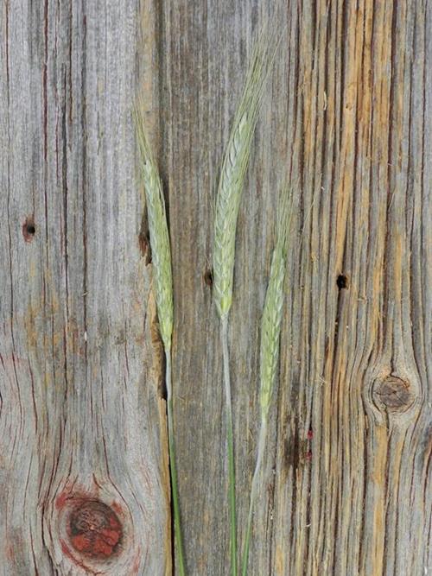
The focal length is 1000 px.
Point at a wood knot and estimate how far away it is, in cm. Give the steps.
Location: (94, 529)
Endpoints: (79, 503), (111, 557)
Size in pixels = √((111 - 79)² + (557 - 503)²) = 63 px
Physical size ≈ 3.2 cm
Distance from the camera = focal length × physical size / size in pixels = 1000 × 3.2 / 63 = 50.8 cm
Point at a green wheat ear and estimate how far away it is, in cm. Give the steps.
Location: (237, 173)
Endpoints: (219, 313), (265, 30)
Size in pixels = √((265 - 219)² + (313 - 30)²) = 287 px
Physical size ≈ 13.6 cm
Distance from the camera = focal length × physical size / size in pixels = 1000 × 13.6 / 287 = 47.4 cm
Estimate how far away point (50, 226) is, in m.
0.51
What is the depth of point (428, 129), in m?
0.47
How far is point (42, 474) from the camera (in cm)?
52.4
